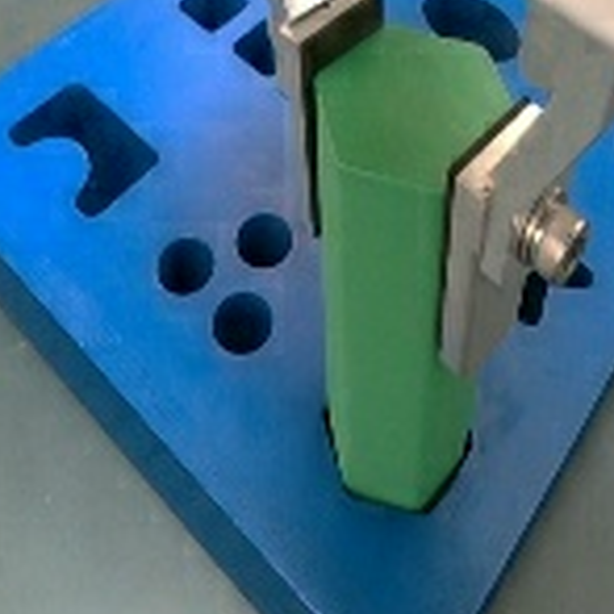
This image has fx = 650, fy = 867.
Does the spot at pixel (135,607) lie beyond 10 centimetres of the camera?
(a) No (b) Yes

b

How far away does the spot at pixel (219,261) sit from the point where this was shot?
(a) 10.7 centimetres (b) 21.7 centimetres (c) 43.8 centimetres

b

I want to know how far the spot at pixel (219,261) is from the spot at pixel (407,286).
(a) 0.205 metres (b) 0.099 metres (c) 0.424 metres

b

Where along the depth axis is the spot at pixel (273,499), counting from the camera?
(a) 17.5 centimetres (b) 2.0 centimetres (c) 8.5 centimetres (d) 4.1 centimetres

a

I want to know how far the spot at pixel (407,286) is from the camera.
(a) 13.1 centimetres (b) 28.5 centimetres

a

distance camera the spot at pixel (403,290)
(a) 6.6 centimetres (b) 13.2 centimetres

b

